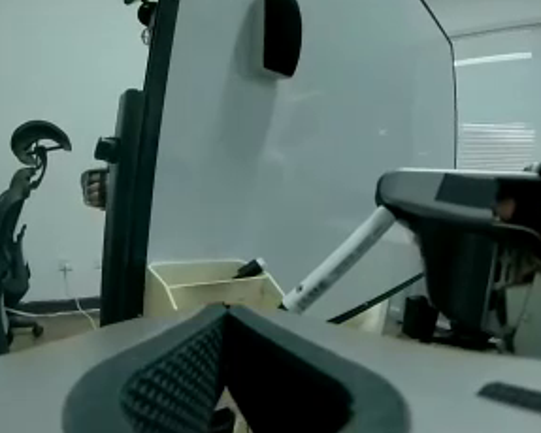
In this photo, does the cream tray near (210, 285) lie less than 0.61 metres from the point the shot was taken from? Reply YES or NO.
YES
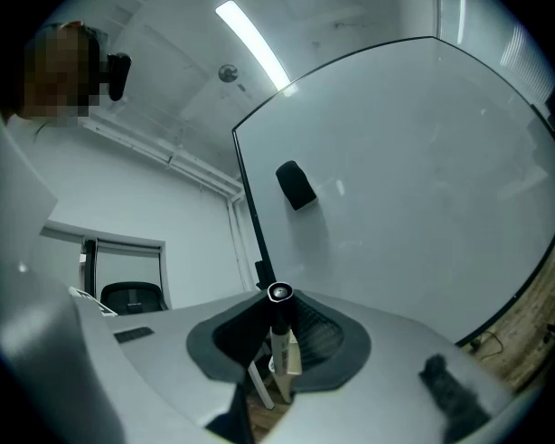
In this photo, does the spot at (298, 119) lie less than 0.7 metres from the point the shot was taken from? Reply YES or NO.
YES
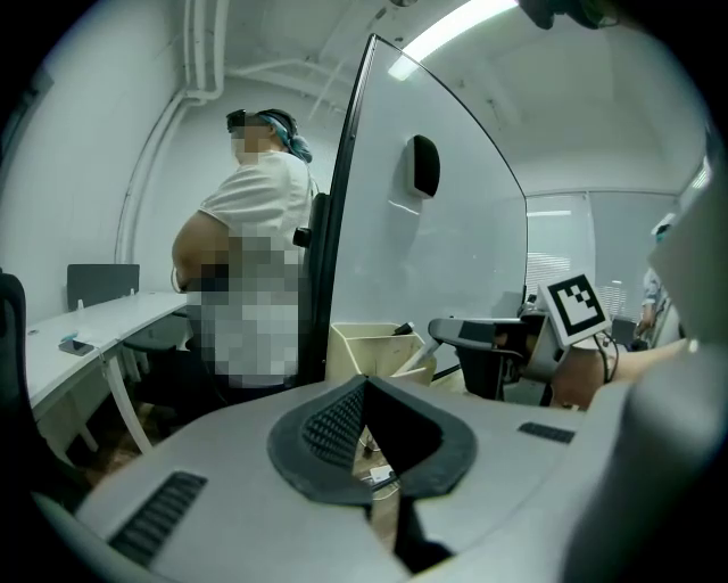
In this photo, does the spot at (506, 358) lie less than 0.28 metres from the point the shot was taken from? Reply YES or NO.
YES
